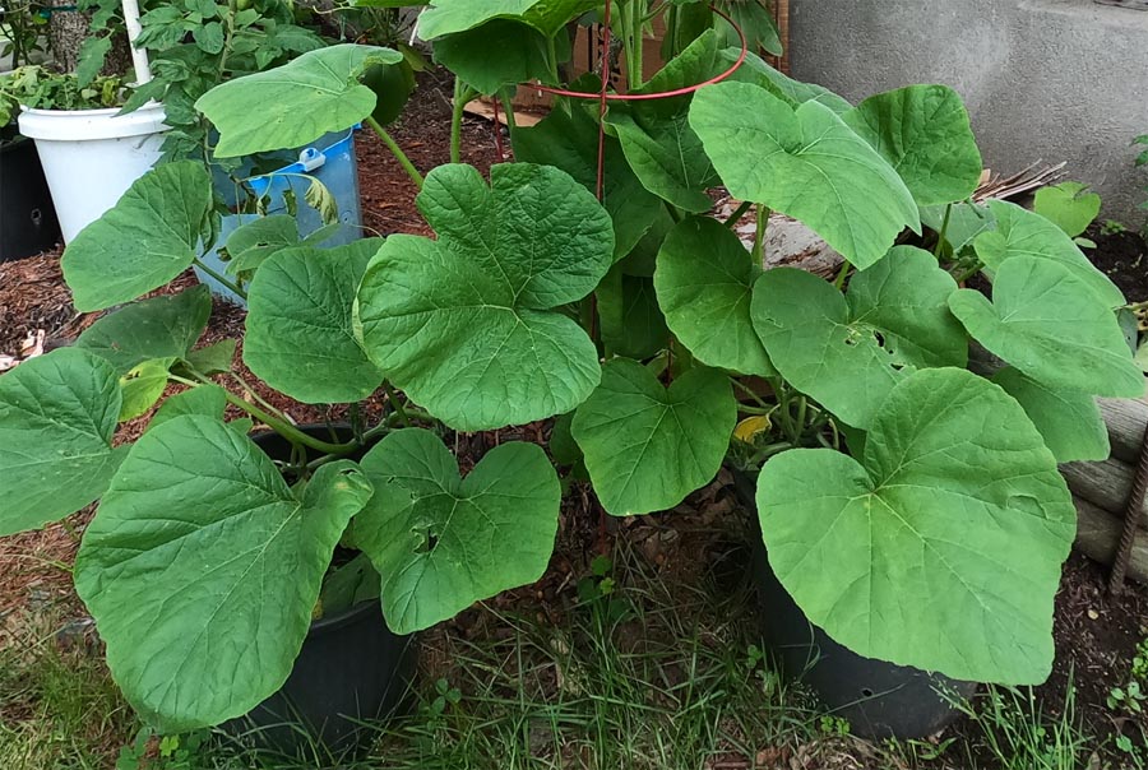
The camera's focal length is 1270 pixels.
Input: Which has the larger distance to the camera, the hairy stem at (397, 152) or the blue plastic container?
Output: blue plastic container
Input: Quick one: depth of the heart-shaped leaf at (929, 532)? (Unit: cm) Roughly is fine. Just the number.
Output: 112
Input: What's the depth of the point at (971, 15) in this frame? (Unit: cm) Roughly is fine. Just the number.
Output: 215
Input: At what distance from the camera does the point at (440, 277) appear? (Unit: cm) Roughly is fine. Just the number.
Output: 114
